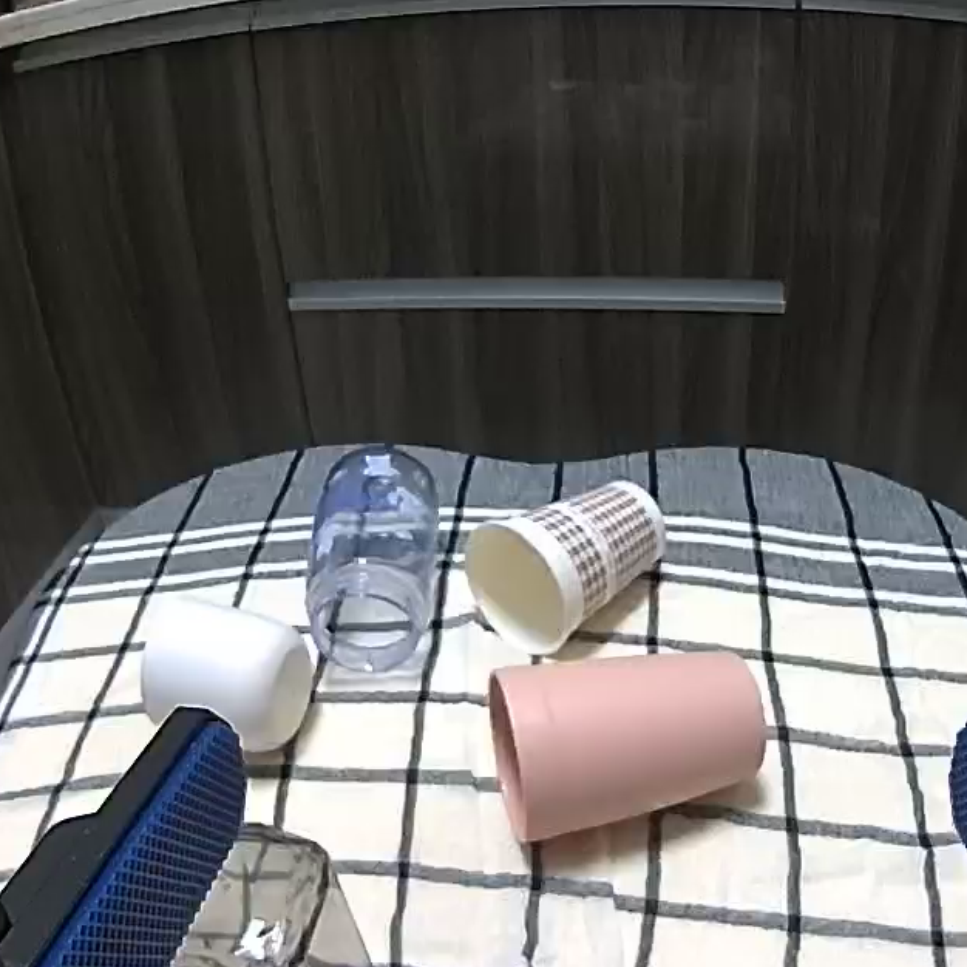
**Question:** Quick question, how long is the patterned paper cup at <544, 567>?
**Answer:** 10.8 centimeters or so.

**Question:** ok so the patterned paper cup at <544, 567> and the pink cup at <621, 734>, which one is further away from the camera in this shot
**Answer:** The patterned paper cup, it's more distant.

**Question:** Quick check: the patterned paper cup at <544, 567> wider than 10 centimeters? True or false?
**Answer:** false

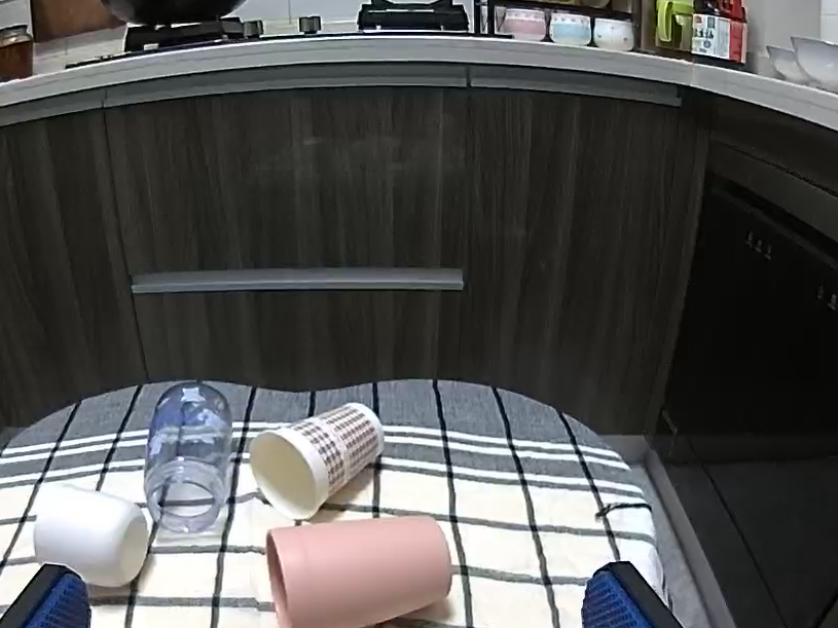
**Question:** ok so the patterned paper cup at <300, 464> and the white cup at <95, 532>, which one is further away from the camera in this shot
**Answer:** The patterned paper cup, it's more distant.

